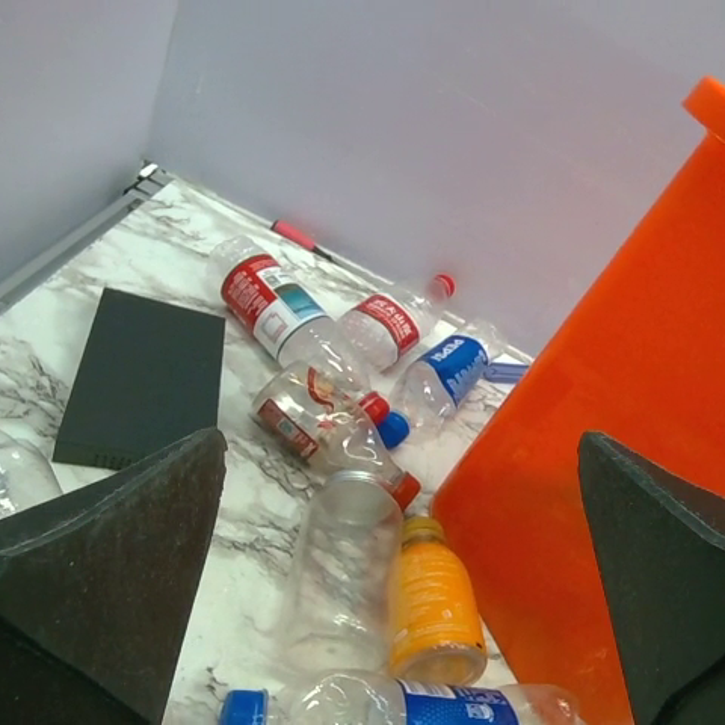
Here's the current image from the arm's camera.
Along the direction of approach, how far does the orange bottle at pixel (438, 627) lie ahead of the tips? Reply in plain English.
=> Ignoring sideways offset, the orange bottle at pixel (438, 627) is ahead of the fingertips along the tool axis by 3.4 cm.
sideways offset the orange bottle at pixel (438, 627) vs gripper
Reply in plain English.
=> Lining my fingers up with the orange bottle at pixel (438, 627) takes a sideways move of 1.4 cm right.
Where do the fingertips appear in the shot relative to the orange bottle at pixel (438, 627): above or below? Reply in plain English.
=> In the shot, the fingertips are above the orange bottle at pixel (438, 627).
